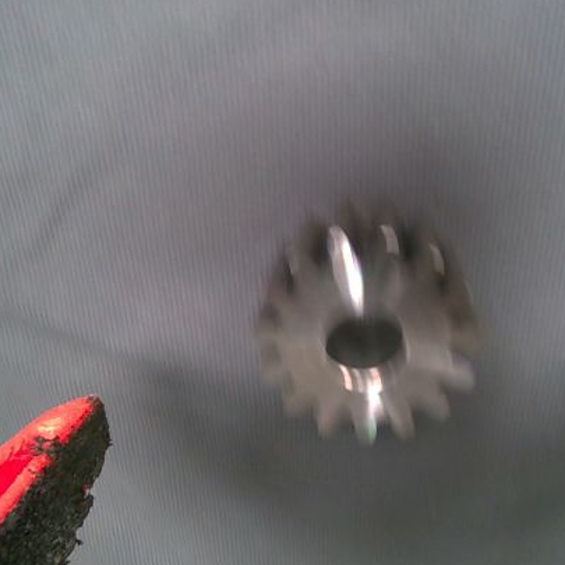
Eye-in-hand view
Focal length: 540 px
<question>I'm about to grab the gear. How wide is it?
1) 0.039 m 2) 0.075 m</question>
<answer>1</answer>
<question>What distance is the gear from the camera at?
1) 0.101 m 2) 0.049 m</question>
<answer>1</answer>
